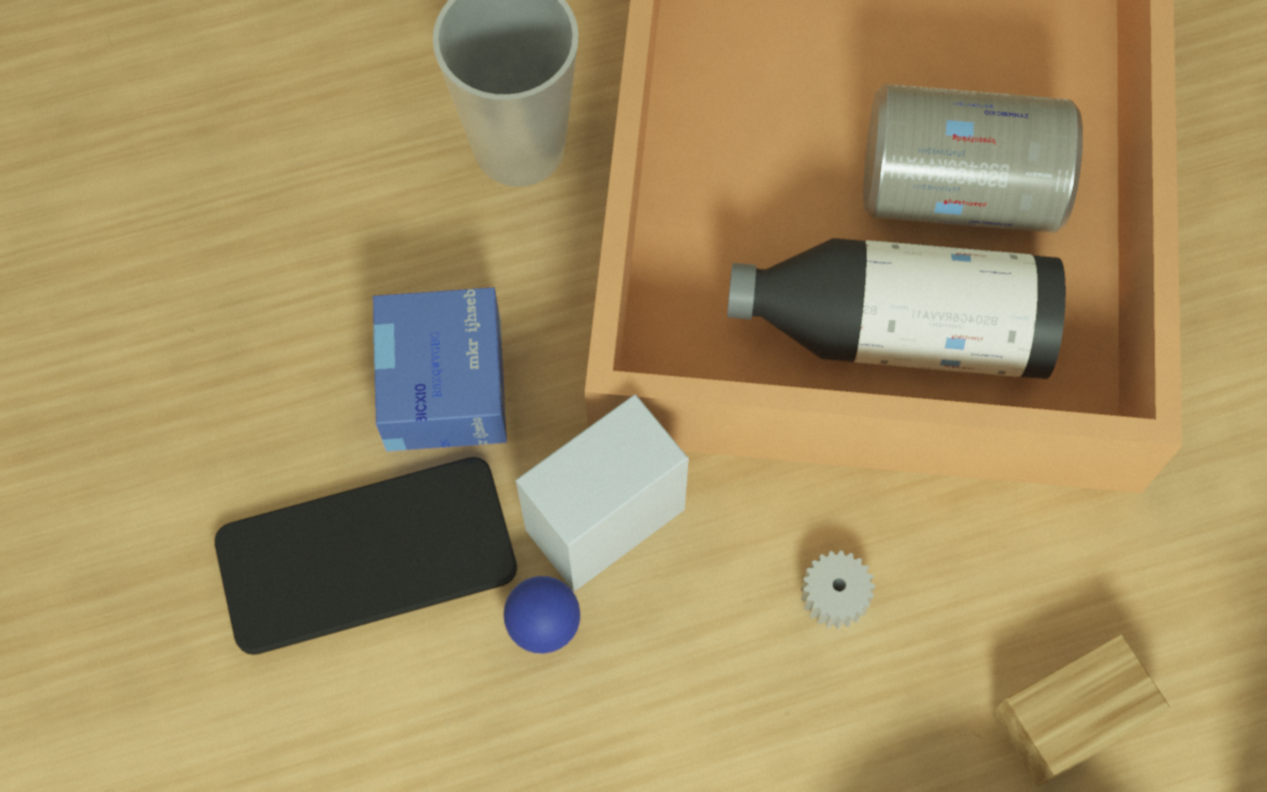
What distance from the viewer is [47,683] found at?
0.905 metres

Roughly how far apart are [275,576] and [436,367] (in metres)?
0.138

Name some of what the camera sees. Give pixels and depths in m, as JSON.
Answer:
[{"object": "cup", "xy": [506, 65], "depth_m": 0.991}, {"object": "phone", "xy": [363, 555], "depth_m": 0.922}]

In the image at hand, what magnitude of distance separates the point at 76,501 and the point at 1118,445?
0.549 metres

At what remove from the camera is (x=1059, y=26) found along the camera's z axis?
1048mm

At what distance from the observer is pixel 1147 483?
927 millimetres

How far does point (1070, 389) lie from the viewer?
0.961 meters

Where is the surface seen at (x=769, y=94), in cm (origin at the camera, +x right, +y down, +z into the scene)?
(8.0, -17.8, 103.1)

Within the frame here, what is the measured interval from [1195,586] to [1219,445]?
8.3 cm

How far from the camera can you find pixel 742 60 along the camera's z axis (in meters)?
1.039

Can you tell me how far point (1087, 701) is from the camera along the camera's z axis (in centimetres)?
86.2

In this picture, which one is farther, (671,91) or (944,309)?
(671,91)

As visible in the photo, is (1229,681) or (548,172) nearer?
(1229,681)

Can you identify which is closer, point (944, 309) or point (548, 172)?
point (944, 309)

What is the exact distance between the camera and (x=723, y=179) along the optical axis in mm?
1010

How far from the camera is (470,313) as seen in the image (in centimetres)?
93.4

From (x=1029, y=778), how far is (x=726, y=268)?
32.2 centimetres

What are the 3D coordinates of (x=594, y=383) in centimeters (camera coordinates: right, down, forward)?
(-2.0, -0.6, 88.5)
